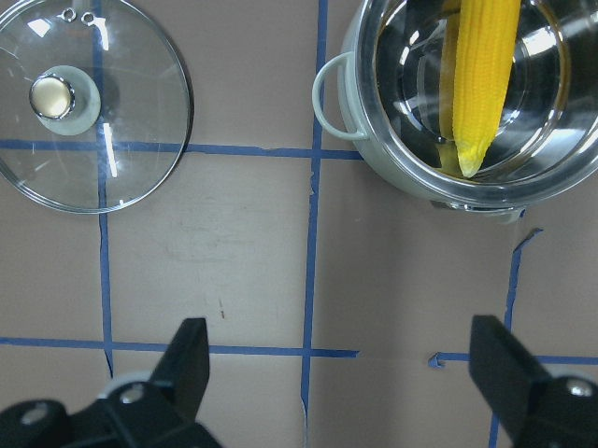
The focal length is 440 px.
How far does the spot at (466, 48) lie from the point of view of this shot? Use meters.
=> About 0.39 meters
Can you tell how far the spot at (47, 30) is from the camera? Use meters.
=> About 0.46 meters
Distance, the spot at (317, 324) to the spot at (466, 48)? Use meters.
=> About 0.33 meters
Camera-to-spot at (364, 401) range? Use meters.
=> About 0.53 meters
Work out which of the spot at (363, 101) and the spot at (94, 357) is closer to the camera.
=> The spot at (363, 101)
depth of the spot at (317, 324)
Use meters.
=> About 0.52 meters
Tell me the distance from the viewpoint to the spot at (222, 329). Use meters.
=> About 0.52 meters
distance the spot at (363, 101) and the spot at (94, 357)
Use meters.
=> About 0.43 meters
